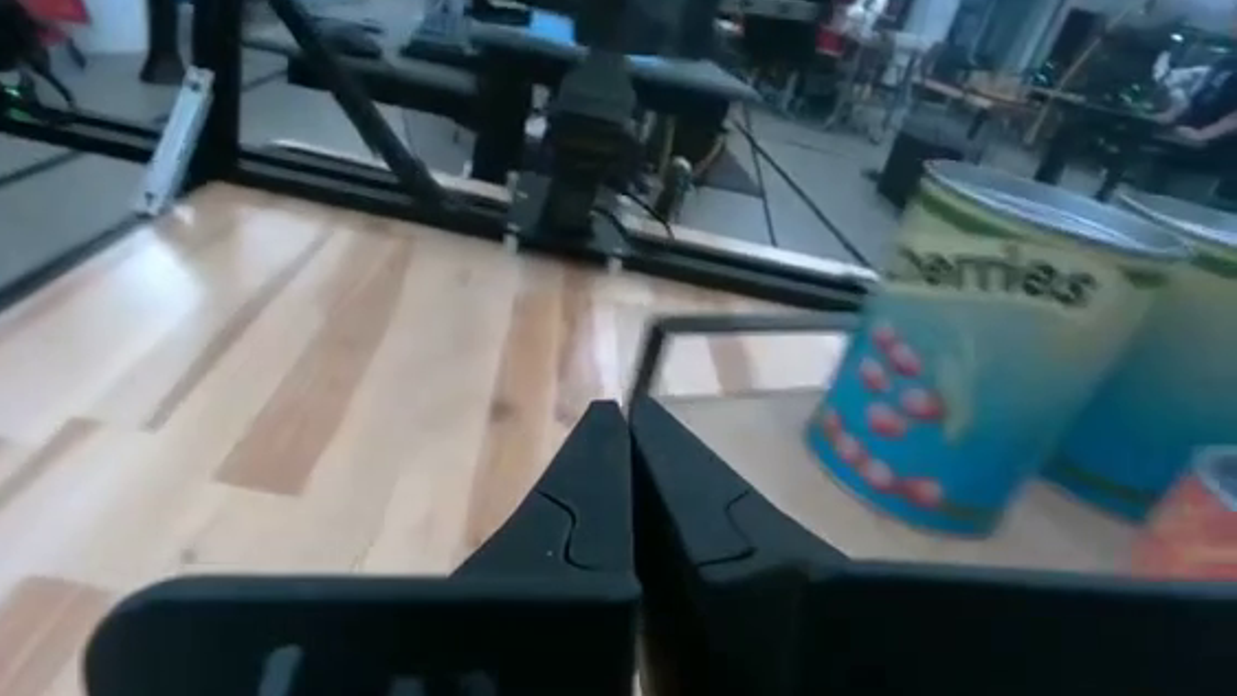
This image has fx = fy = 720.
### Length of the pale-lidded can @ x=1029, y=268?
around 112 mm

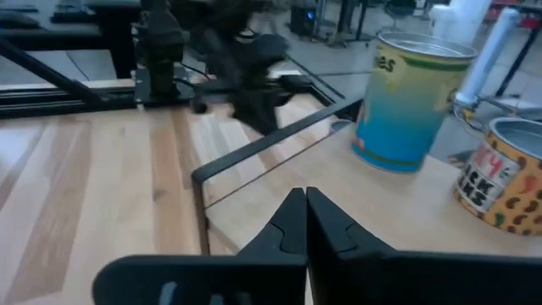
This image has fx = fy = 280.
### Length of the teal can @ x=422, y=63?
around 106 mm

